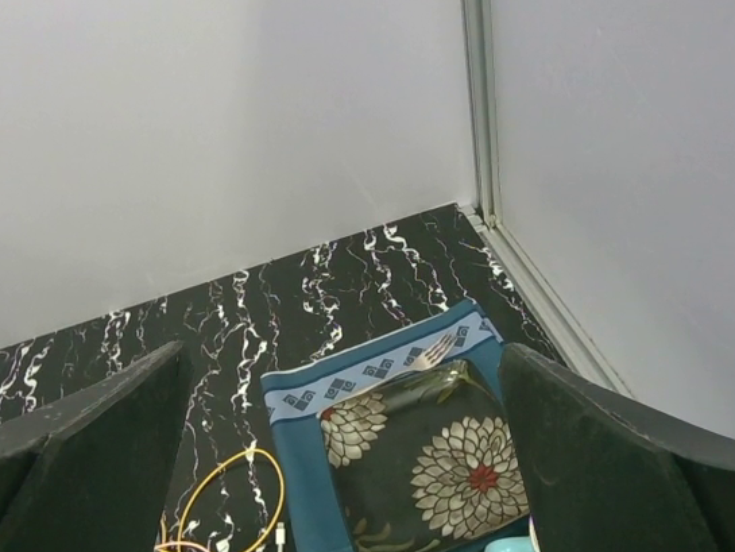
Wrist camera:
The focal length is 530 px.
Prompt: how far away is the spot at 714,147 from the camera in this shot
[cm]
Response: 39.0 centimeters or so.

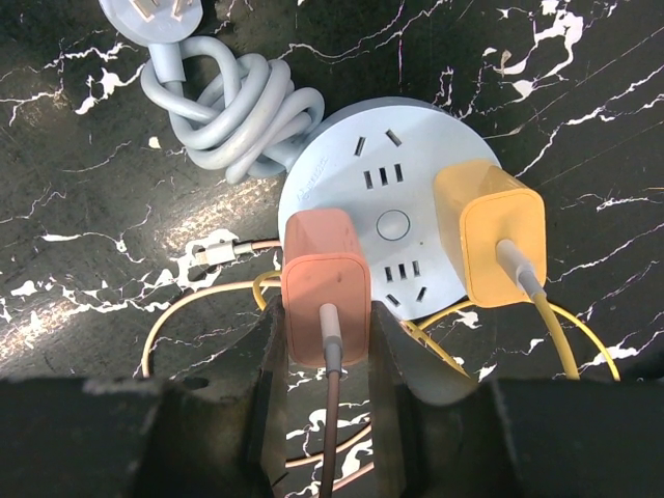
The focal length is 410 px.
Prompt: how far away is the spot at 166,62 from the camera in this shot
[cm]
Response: 15.6 centimeters or so.

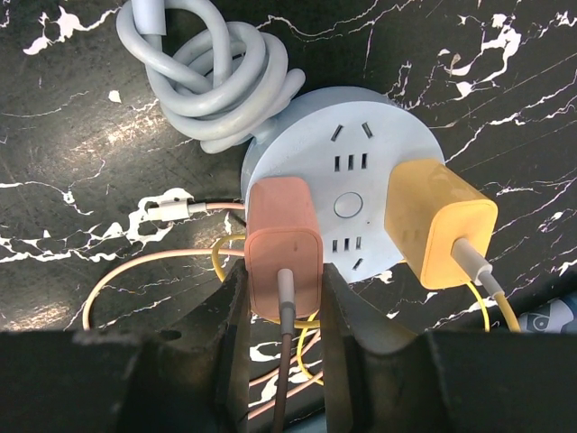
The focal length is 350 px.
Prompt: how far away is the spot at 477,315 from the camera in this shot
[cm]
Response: 28.5 centimeters or so.

